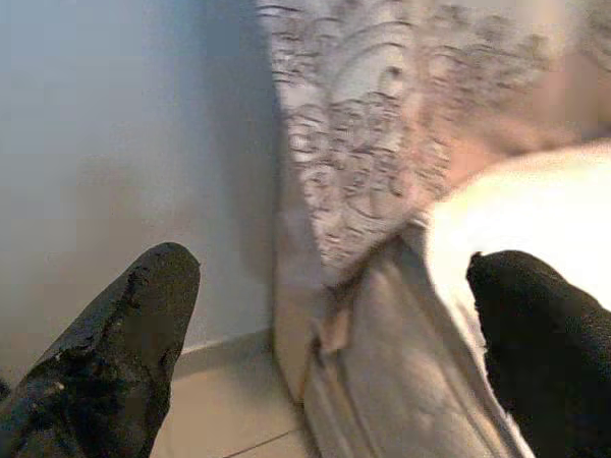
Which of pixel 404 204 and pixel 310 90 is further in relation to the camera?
pixel 404 204

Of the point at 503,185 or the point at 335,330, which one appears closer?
the point at 503,185

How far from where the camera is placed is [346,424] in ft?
1.776

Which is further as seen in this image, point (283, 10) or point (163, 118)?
point (163, 118)

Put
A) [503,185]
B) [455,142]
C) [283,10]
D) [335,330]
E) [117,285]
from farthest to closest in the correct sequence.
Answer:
[335,330] → [503,185] → [455,142] → [283,10] → [117,285]

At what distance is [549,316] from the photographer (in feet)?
0.238

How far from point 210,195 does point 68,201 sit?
0.488 ft

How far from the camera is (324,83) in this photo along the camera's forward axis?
0.261 metres

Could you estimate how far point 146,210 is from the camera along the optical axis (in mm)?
477

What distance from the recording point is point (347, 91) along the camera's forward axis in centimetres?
27.0

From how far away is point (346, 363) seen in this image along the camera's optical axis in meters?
0.505

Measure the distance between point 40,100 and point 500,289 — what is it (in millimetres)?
398

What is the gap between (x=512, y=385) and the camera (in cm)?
8.3

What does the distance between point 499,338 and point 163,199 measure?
1.451 ft

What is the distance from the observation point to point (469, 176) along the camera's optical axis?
1.143 feet

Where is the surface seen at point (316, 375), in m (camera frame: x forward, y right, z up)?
(0.620, 0.015, -0.218)

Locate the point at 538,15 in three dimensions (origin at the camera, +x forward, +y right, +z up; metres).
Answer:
(0.297, 0.165, 0.152)

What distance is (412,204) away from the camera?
1.040ft

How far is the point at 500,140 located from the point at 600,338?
345 millimetres

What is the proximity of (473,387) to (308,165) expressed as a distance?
0.212 m

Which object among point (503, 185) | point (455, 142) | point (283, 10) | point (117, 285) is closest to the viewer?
point (117, 285)

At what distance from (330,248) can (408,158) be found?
94 millimetres

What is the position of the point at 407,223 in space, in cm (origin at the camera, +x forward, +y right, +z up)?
(32.6, 7.9, 0.4)
